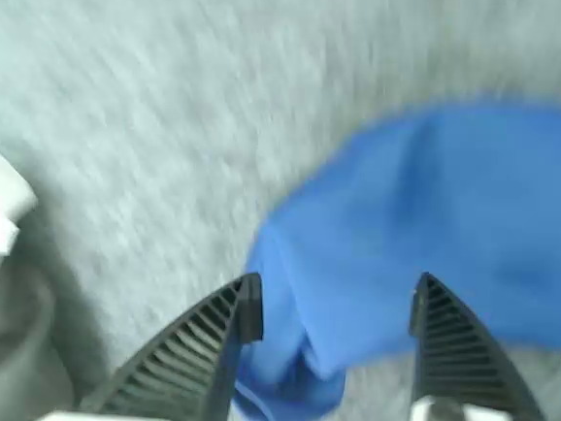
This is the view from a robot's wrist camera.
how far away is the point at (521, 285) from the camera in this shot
16.8 cm
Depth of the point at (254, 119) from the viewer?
22.6 cm
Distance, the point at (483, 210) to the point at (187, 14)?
17.2 cm
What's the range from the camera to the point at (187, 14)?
22.8 cm
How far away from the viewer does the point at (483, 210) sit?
17.5 cm
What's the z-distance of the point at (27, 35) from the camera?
24.5 cm
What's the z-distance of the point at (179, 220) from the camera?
23.4 cm
